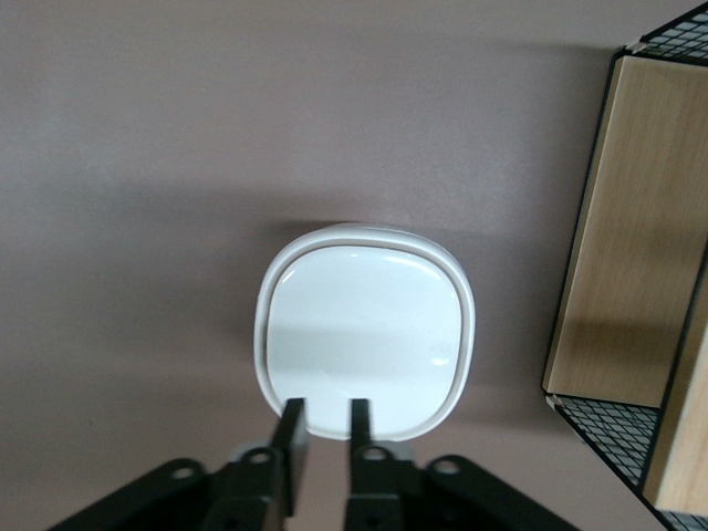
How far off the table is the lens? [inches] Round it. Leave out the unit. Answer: 15
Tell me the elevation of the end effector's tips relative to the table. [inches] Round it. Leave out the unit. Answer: 9
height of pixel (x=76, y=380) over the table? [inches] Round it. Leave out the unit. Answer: 0
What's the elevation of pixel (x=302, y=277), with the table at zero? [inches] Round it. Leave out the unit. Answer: 5
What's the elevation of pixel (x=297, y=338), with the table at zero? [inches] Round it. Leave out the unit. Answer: 5
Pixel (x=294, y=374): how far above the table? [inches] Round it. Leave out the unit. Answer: 5
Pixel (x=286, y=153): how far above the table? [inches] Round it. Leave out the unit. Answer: 0
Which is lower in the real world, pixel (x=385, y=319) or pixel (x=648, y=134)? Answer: pixel (x=648, y=134)
